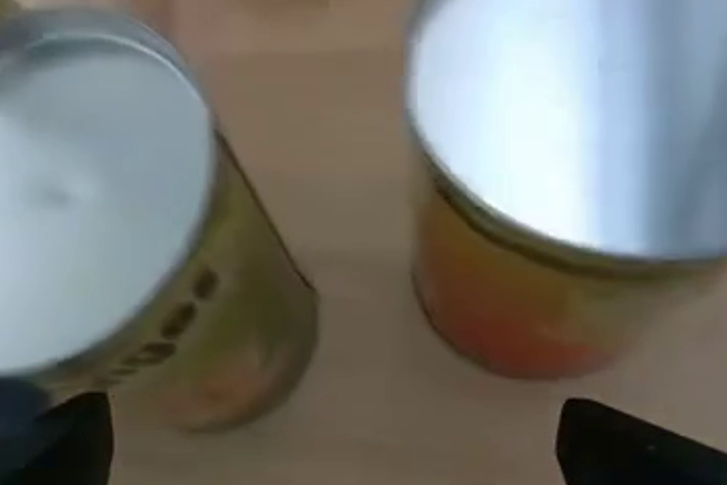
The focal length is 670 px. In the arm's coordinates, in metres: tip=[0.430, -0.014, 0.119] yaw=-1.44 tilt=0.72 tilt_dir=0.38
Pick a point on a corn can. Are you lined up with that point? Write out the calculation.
Corn can: at (648, 129)
Where the gripper would land if it went straight down: (391, 483)
Gap right in the picture: about 0.045 m
Gap up in the picture: about 0.033 m
Picture right, in the arm's axes = (cos(yaw), sin(yaw)) = (cos(-1.44), sin(-1.44)) = (0.130, -0.991)
Picture up, in the arm's axes = (-sin(yaw), cos(yaw)) = (0.991, 0.130)
Move = gap right * picture right + gap up * picture up = 0.045 * (0.130, -0.991) + 0.033 * (0.991, 0.130) = (0.039, -0.040) m
Target = tip + move = (0.430, -0.014) + (0.039, -0.040) = (0.469, -0.054) m
Distance to move = sqrt(0.039^2 + (-0.040)^2) = 0.056 m
Lined up (within 0.02 m)? 0.056 >= 0.02, so no
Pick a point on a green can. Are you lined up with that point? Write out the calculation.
Green can: at (60, 189)
Where the gripper would land if it went straight down: (391, 483)
Gap right in the picture: about -0.044 m
Gap up in the picture: about 0.038 m
Picture right, in the arm's axes = (cos(yaw), sin(yaw)) = (cos(-1.44), sin(-1.44)) = (0.130, -0.991)
Picture up, in the arm's axes = (-sin(yaw), cos(yaw)) = (0.991, 0.130)
Move = gap right * picture right + gap up * picture up = -0.044 * (0.130, -0.991) + 0.038 * (0.991, 0.130) = (0.032, 0.049) m
Target = tip + move = (0.430, -0.014) + (0.032, 0.049) = (0.462, 0.035) m
Distance to move = sqrt(0.032^2 + 0.049^2) = 0.059 m
Lined up (within 0.02 m)? 0.059 >= 0.02, so no
